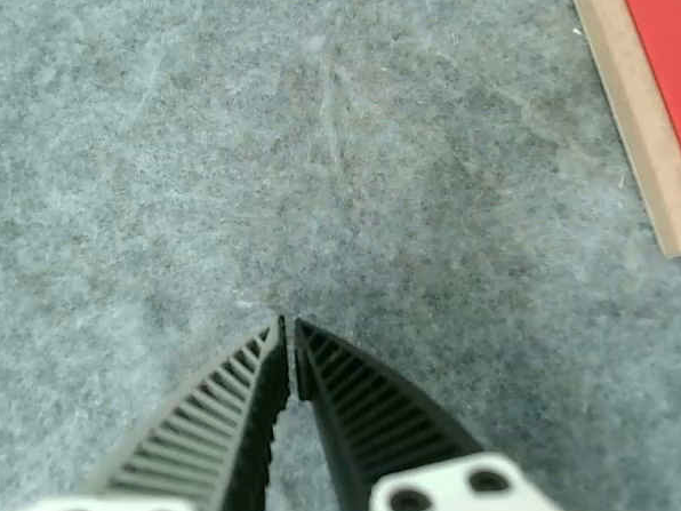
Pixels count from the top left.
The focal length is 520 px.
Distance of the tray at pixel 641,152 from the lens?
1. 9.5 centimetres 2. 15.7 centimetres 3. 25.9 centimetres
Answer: 2
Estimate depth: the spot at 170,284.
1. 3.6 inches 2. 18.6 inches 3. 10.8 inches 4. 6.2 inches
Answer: 4
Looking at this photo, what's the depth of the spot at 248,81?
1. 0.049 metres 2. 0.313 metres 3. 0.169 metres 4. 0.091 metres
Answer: 3
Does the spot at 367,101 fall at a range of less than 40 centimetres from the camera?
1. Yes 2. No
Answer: 1
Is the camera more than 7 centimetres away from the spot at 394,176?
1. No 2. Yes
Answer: 2
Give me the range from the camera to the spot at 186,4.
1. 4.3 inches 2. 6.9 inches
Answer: 2
